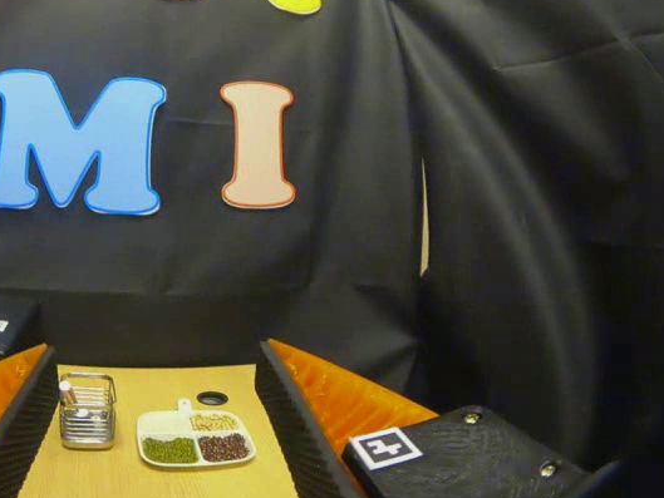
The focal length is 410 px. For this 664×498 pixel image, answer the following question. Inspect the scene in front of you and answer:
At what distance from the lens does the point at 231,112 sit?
75.5 centimetres

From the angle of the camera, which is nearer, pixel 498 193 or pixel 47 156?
pixel 47 156

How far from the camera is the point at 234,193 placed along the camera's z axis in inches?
30.27

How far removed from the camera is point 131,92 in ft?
2.075

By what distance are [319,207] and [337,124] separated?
222 mm

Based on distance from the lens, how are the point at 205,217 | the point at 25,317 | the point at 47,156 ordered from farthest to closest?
the point at 205,217 → the point at 47,156 → the point at 25,317

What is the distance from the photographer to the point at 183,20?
0.681 m

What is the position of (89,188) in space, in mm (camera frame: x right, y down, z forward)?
(-424, -116, 613)

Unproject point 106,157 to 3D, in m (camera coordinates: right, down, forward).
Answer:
(-0.399, -0.184, 0.621)

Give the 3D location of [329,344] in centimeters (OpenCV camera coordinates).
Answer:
(0.8, 23.9, 89.6)

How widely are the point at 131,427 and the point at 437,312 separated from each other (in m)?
0.699

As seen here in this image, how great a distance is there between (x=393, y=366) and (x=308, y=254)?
38.7 cm

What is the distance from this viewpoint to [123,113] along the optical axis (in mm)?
629

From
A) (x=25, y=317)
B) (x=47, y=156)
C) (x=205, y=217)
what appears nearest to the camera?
(x=25, y=317)

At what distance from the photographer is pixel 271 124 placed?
803 mm

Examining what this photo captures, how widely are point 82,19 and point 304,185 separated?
2.015ft

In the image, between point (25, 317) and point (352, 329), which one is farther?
point (352, 329)

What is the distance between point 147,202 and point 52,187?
181 millimetres

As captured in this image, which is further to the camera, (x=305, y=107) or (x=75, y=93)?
(x=305, y=107)

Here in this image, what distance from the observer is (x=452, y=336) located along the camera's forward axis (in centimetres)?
90.2

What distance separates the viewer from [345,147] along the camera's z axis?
0.910 meters

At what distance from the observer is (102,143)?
0.614 m

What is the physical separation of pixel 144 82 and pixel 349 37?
22.27 inches
